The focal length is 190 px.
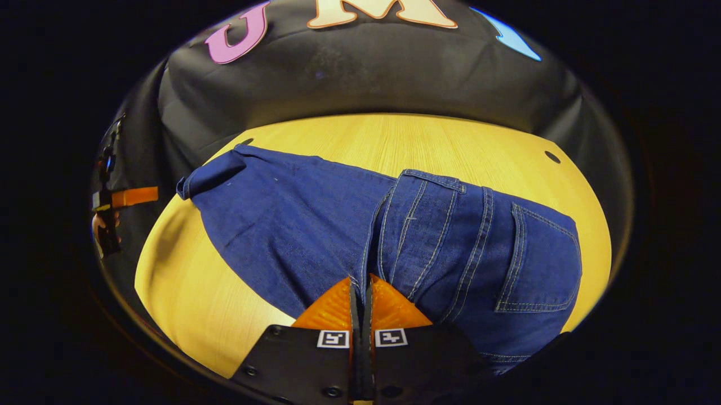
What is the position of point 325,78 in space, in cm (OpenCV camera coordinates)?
(-7.4, -29.9, 27.5)

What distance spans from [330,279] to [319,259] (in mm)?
23

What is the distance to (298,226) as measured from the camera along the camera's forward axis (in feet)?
0.563

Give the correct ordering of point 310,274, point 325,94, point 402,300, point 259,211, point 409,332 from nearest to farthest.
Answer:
point 409,332 → point 402,300 → point 310,274 → point 259,211 → point 325,94

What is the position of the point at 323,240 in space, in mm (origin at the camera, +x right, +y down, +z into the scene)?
(-34, 34, 158)

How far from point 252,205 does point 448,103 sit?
41.1 cm

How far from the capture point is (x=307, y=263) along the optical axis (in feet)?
0.479

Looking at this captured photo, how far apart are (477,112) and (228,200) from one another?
0.505 m

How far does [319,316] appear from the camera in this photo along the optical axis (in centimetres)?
8.3

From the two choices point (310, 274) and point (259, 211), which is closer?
point (310, 274)

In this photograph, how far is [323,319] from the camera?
80 mm

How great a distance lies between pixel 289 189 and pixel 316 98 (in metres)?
0.279

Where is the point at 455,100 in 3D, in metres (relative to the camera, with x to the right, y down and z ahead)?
(0.192, -0.248, 0.271)

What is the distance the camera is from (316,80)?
0.909ft

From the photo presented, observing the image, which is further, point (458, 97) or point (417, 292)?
point (458, 97)

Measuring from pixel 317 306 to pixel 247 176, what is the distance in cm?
24.9

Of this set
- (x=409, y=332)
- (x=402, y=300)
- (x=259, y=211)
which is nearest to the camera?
(x=409, y=332)

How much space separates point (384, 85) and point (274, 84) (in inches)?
9.69

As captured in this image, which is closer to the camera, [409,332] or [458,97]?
[409,332]

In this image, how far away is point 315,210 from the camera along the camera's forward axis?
18.1cm

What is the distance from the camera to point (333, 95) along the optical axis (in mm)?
321

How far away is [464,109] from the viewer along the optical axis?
28.6 centimetres
